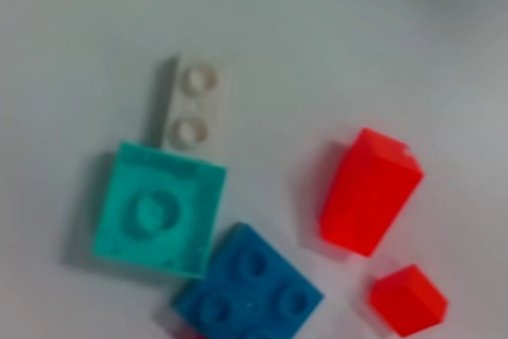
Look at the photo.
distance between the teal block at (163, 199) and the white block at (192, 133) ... 2.1 cm.
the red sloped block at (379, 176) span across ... 2.1 cm.
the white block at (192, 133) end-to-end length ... 2.9 cm.
